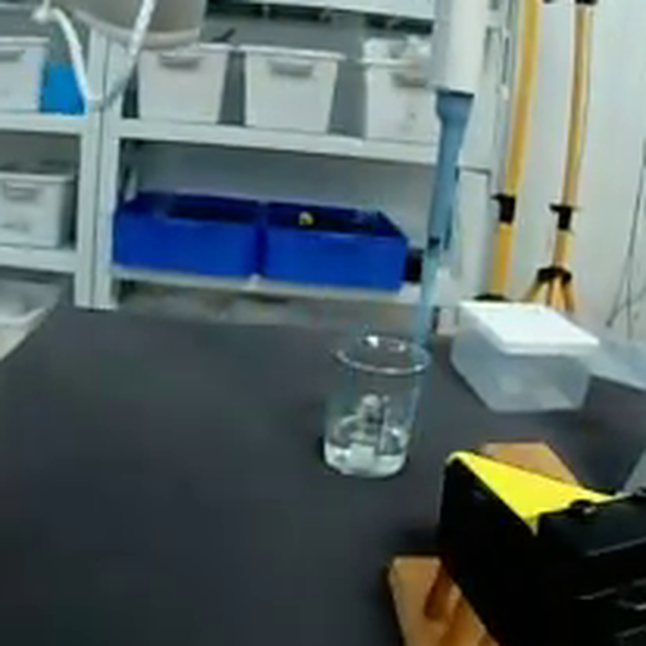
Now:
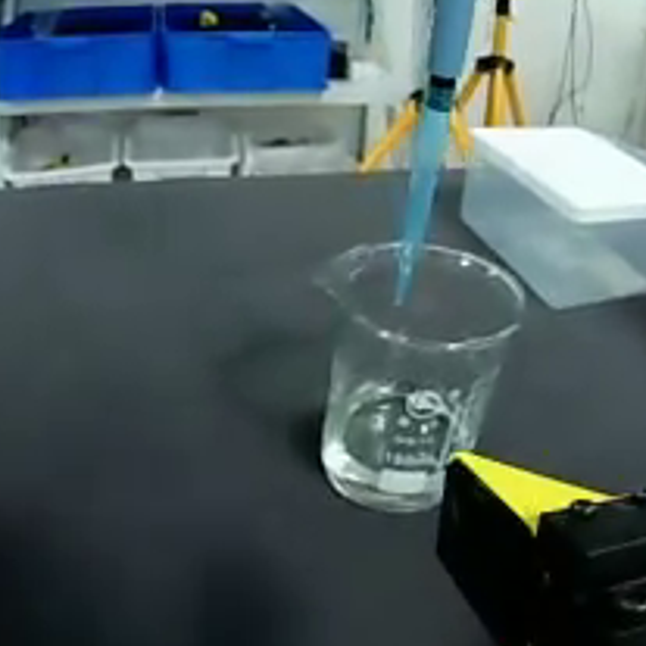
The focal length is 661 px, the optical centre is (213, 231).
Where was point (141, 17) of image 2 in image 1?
[248, 210]
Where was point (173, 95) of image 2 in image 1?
[267, 281]
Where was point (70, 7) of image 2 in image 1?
[186, 193]
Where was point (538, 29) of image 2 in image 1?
[599, 242]
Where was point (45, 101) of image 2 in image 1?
[155, 271]
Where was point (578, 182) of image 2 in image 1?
[511, 327]
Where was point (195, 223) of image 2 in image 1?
[272, 348]
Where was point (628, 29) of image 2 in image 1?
out of view
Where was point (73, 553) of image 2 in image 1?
[186, 470]
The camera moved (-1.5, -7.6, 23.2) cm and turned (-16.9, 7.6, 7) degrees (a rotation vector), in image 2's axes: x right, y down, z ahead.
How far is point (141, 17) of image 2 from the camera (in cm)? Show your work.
In image 1: (248, 210)
Lens distortion: too large to triangulate
Estimated depth ~ 191.2 cm
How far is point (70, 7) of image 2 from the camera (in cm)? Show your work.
In image 1: (186, 193)
Lens distortion: too large to triangulate
Estimated depth ~ 201.0 cm
